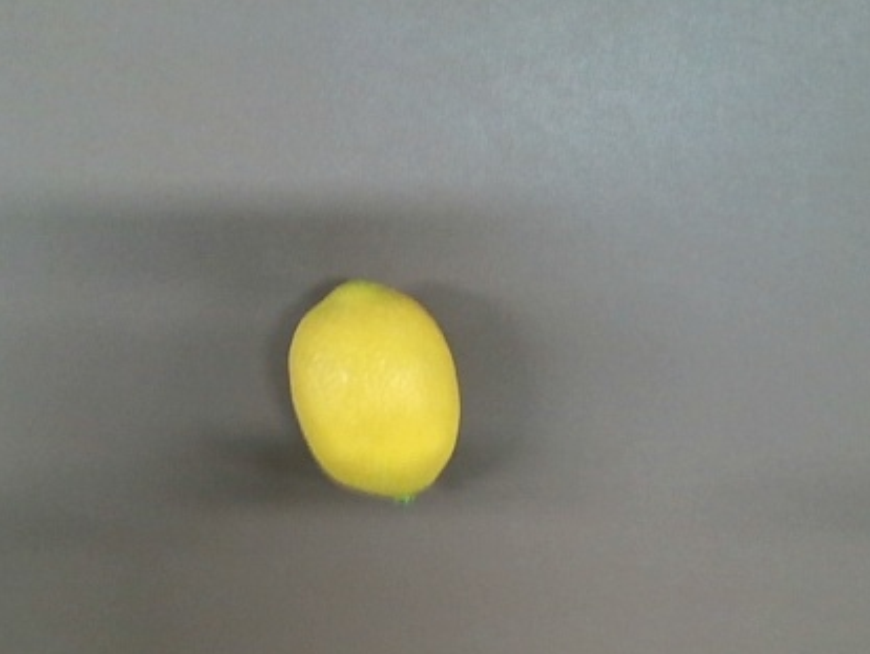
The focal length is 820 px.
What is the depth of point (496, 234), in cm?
32.4
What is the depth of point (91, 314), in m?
0.343
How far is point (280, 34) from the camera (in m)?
0.303
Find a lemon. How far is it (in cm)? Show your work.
Pixel: (370, 360)
Edge pixels: (374, 282), (374, 493)
Apparent size = 493 - 282 = 211 px
True size ≈ 8.1 cm
Depth = focal length · true size / apparent size = 820 · 8.1 / 211 = 31.5 cm
